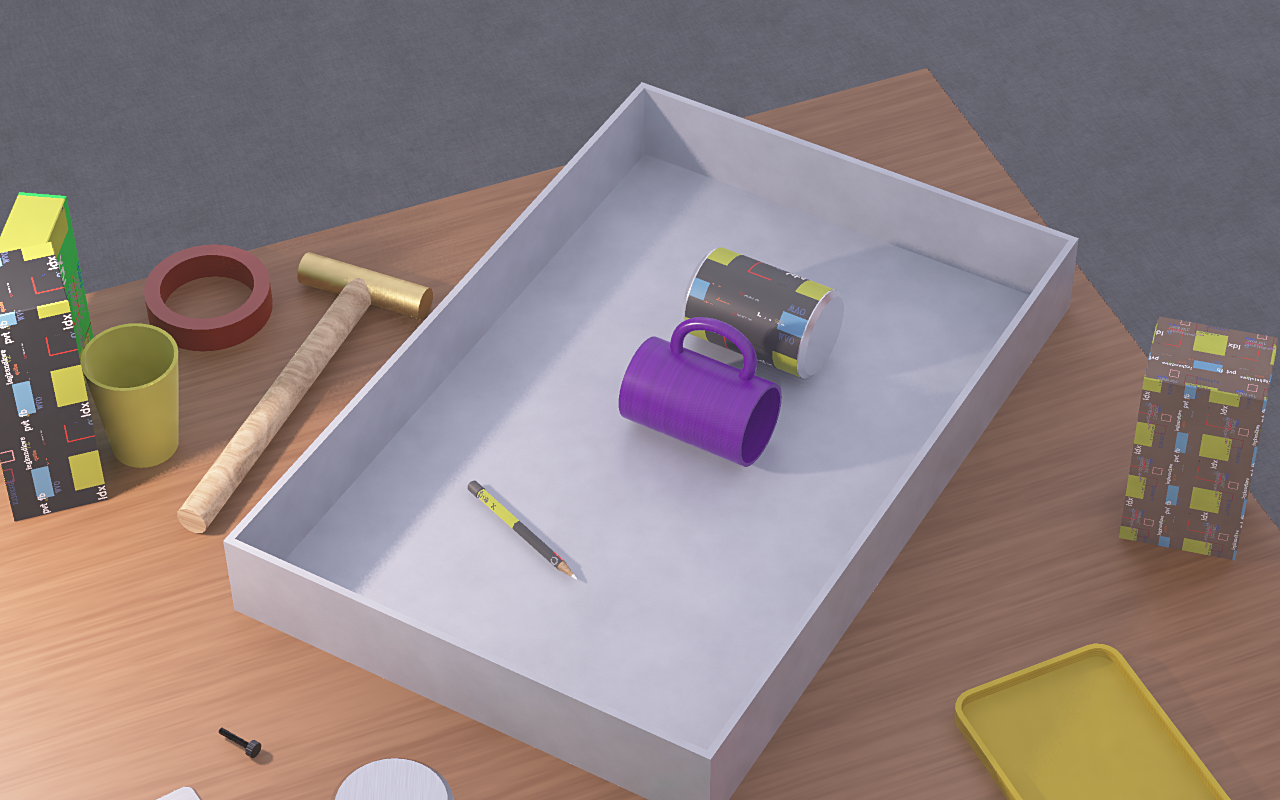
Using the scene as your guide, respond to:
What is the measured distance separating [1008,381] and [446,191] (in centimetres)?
130.2

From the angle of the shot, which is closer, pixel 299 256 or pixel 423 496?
pixel 423 496

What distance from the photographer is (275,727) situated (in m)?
2.089

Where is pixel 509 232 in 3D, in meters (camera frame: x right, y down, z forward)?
(-0.104, -0.133, 2.348)

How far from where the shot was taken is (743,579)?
2181 mm

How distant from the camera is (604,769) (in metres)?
2.046

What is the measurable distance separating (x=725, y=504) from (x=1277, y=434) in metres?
1.133

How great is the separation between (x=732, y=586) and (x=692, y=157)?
0.472m

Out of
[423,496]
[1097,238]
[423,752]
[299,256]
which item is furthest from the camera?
[1097,238]

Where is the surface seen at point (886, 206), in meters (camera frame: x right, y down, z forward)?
(0.202, -0.159, 2.416)

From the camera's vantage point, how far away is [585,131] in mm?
3551

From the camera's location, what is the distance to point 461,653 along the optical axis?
80.57 inches

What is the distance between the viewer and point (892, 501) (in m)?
2.137

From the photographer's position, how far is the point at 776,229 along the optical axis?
2455mm

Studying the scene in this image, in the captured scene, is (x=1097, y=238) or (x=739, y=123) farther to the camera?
(x=1097, y=238)

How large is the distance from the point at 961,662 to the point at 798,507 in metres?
0.188

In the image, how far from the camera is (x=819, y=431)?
2288mm

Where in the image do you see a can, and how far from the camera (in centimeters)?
[766,310], 229.0 centimeters
